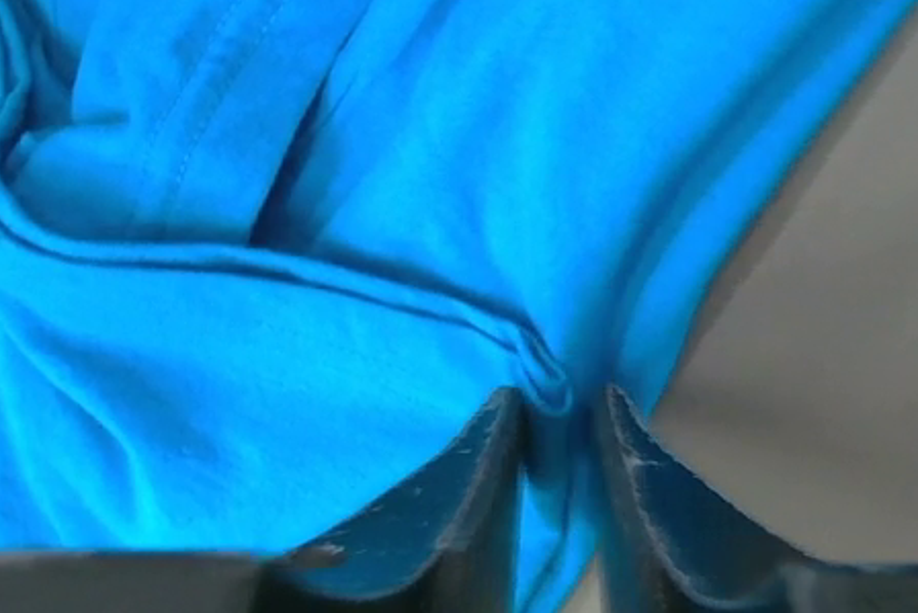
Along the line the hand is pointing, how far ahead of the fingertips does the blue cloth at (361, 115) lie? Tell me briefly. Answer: 47 mm in the pointing direction.
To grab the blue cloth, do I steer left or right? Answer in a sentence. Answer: It's left for the blue cloth.
